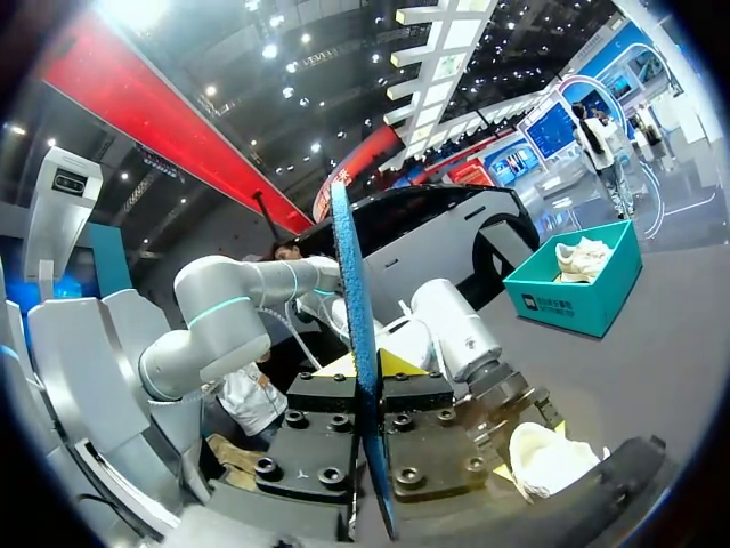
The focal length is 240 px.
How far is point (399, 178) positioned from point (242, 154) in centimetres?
444.5

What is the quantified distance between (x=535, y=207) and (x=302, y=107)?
6.124 meters

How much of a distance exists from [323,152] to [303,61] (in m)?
2.909

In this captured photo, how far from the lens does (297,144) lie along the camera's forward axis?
550.0 cm

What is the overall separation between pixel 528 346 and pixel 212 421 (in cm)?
222.4

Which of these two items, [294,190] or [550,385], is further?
[294,190]

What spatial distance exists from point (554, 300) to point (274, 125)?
5.893 m

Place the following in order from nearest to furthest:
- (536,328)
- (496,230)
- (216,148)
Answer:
(536,328) → (496,230) → (216,148)

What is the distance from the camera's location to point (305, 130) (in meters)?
5.241

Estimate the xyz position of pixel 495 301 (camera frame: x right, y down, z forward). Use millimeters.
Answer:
(530, 164, 917)

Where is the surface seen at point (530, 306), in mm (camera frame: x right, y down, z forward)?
(464, 125, 580)

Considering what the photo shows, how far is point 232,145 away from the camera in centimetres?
435.7

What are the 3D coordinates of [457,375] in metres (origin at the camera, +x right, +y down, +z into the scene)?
(0.135, 0.172, 0.327)

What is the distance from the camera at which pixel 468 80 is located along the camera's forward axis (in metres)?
5.206

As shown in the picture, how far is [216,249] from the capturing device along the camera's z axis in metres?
5.629

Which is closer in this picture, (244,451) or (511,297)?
(511,297)

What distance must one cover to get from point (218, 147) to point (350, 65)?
3389mm

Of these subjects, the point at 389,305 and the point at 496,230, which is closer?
the point at 496,230

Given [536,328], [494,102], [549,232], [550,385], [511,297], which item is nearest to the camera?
[550,385]

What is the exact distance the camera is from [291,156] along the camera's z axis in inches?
227.07

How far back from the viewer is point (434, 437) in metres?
0.058

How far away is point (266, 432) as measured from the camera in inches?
39.89

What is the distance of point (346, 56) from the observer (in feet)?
12.079
